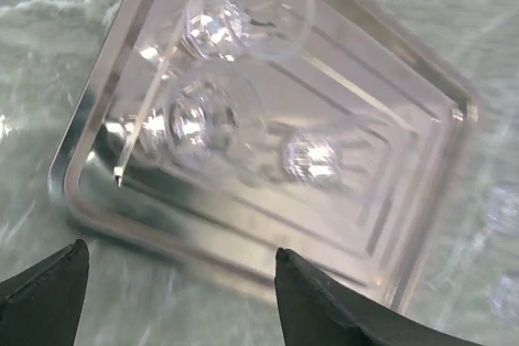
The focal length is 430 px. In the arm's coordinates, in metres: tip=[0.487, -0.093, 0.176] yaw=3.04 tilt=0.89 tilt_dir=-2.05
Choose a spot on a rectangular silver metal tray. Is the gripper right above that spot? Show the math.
Rectangular silver metal tray: pixel (359, 66)
Going straight down, the gripper lands at: (96, 214)
Error right in the image ≈ 0.221 m
Error up in the image ≈ 0.120 m
Image right, in the arm's axes = (cos(yaw), sin(yaw)) = (cos(3.04), sin(3.04)) = (-0.995, 0.101)
Image up, in the arm's axes = (-sin(yaw), cos(yaw)) = (-0.101, -0.995)
Move = error right × image right + error up × image up = 0.221 × (-0.995, 0.101) + 0.120 × (-0.101, -0.995) = (-0.232, -0.097) m
New position = tip + move = (0.487, -0.093) + (-0.232, -0.097) = (0.255, -0.190) m
Length of the move = √((-0.232)² + (-0.097)²) = 0.251 m
Lined up (within 0.02 m)? 0.251 ≥ 0.02, so no
